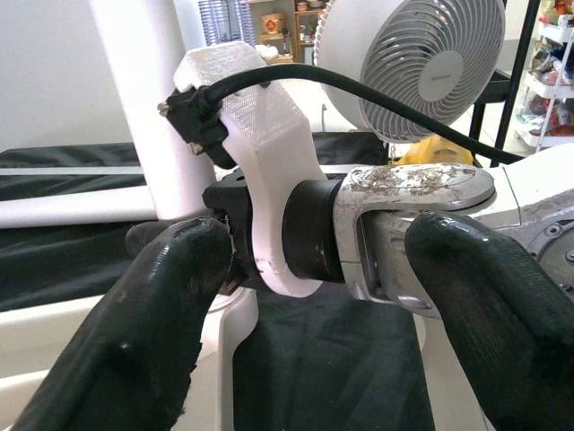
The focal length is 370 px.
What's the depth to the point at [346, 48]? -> 520 mm.
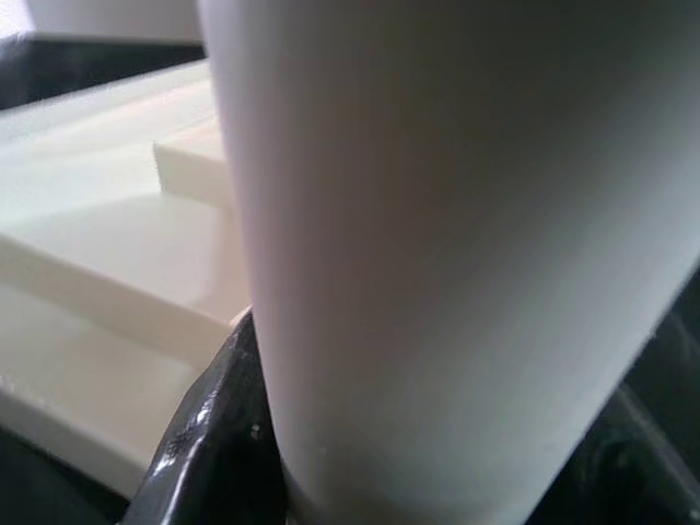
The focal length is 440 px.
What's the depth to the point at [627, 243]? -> 49 mm.
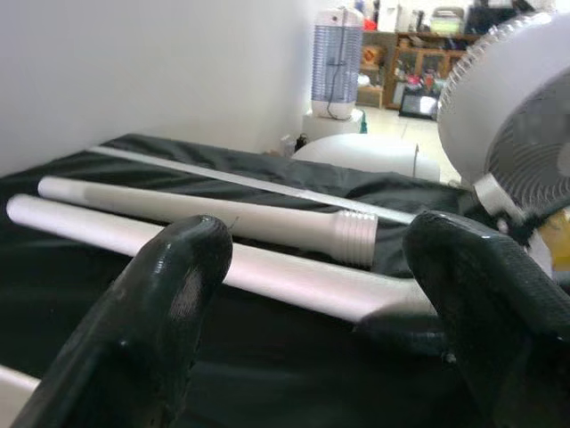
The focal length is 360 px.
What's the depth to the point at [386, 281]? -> 274 mm.
